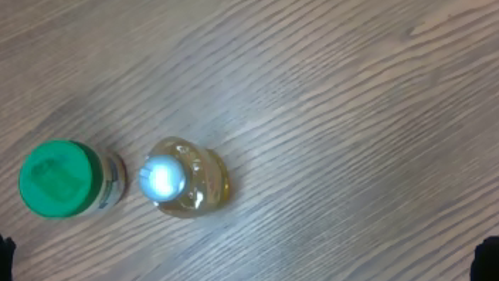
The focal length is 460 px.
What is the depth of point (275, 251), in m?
0.439
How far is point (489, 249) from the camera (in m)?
0.091
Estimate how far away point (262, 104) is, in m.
0.469
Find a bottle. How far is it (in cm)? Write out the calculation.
Position in the image: (183, 179)
Opposite edges: (171, 215), (199, 147)
Size in the image = sqrt((199 - 171)^2 + (215 - 147)^2) = 74 px
Real size ≈ 6.1 cm
Depth = focal length * real size / size in the image = 460 * 6.1 / 74 = 37.9 cm
